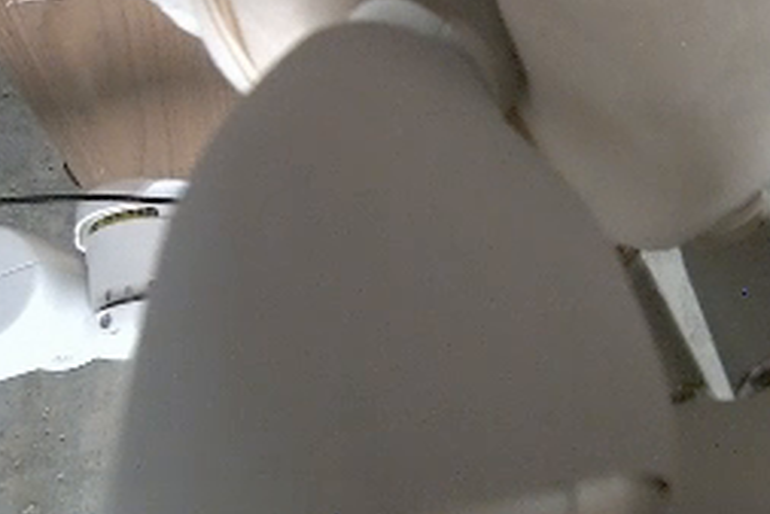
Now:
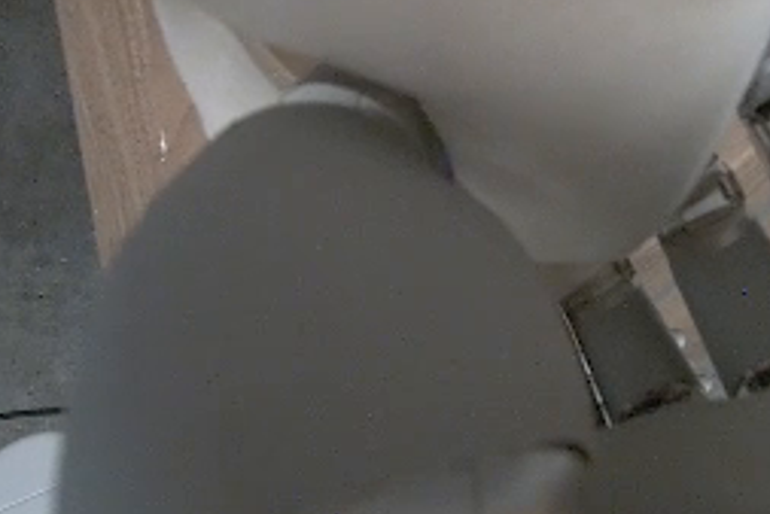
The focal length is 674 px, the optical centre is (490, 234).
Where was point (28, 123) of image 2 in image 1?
out of view
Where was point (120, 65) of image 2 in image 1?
out of view
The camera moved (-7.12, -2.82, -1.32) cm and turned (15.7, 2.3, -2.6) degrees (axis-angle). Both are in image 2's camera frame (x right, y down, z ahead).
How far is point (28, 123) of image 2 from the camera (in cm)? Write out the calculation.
Match in image 1: out of view, so can't triangulate
Estimated depth ≈ 91.2 cm
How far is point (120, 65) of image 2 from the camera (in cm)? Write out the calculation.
Match in image 1: out of view, so can't triangulate
Estimated depth ≈ 27.6 cm
